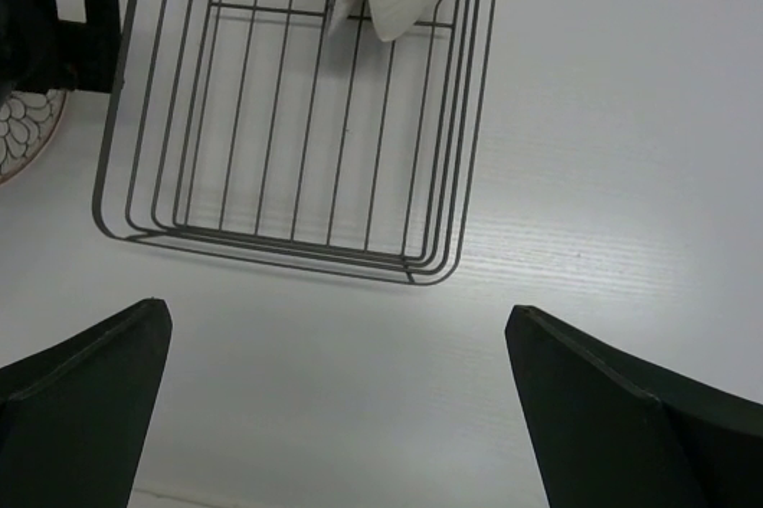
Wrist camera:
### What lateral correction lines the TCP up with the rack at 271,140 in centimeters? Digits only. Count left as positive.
5.7

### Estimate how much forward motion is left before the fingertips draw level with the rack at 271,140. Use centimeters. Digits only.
30.0

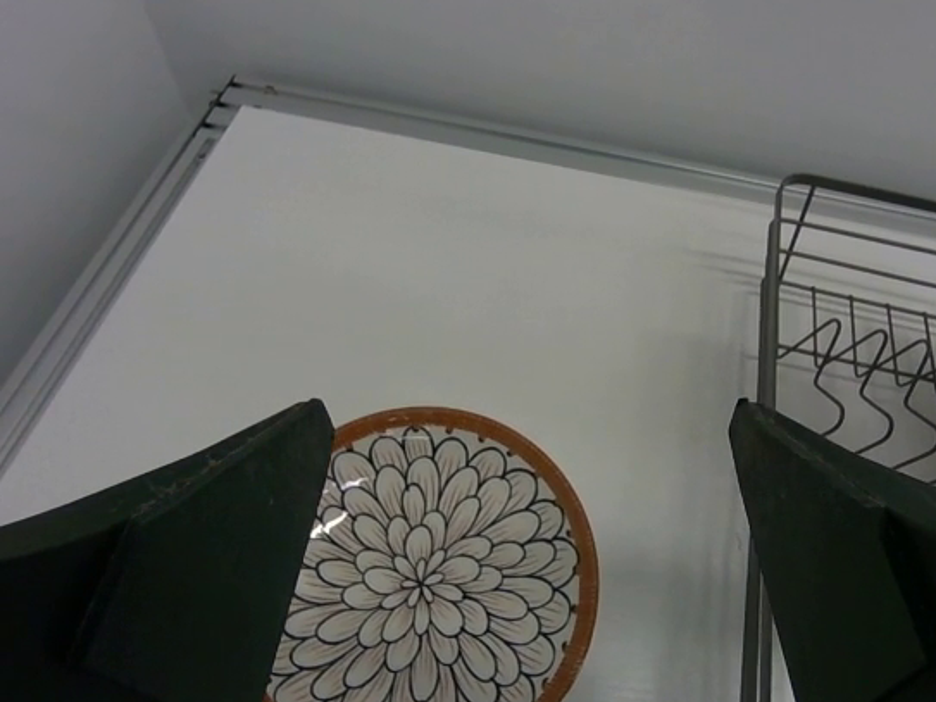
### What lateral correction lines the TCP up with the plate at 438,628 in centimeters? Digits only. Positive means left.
6.1

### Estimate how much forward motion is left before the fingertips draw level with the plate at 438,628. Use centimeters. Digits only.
3.7

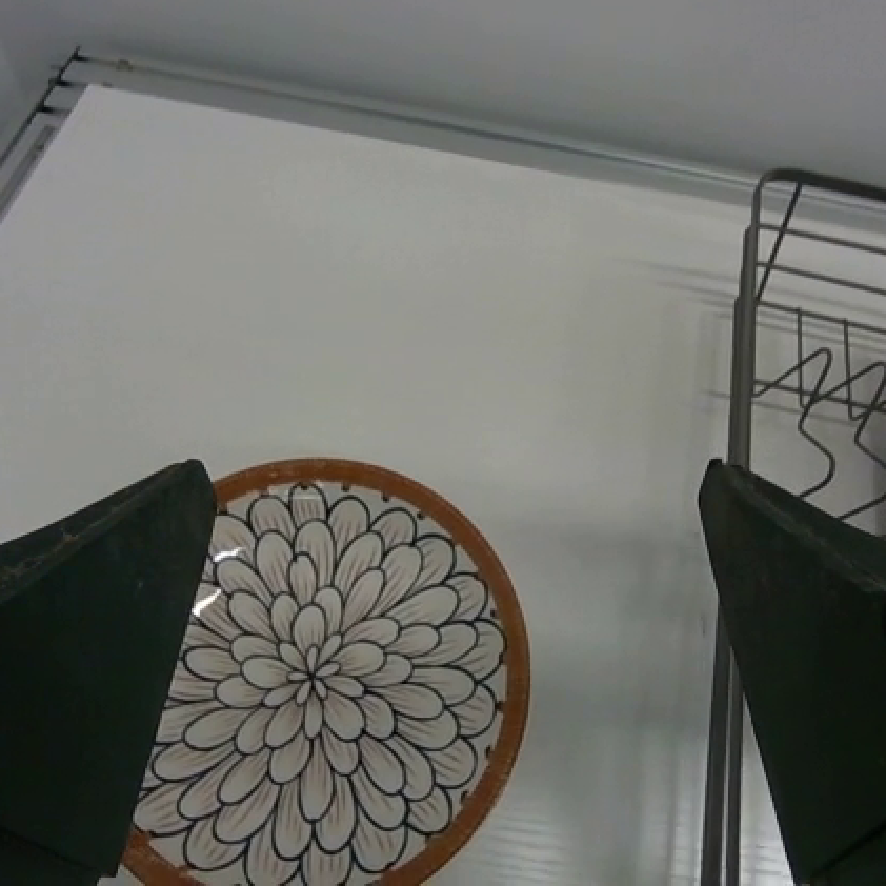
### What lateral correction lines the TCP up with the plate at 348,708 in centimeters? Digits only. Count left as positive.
6.0

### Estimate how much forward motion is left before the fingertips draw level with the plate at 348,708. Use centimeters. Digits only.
5.0

